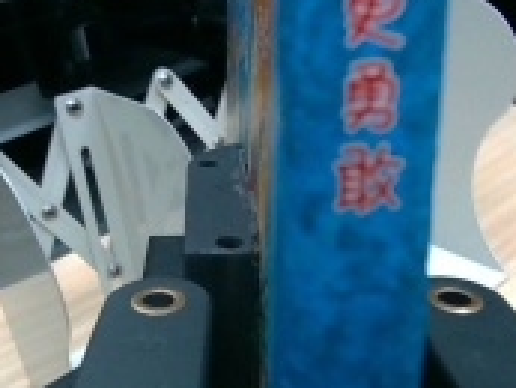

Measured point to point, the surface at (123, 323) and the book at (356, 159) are 3 cm apart.
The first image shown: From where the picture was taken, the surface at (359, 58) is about 5 cm away.
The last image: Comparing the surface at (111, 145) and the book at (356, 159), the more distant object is the surface at (111, 145).
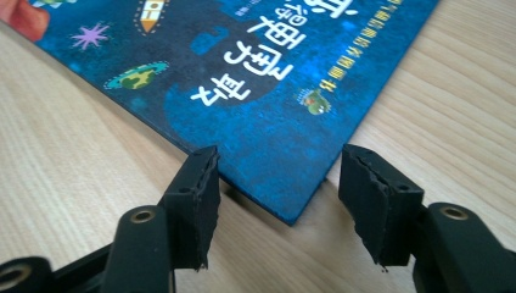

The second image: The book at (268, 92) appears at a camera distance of 12 cm.
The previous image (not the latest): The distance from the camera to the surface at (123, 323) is 7 cm.
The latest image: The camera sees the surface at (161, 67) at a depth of 13 cm.
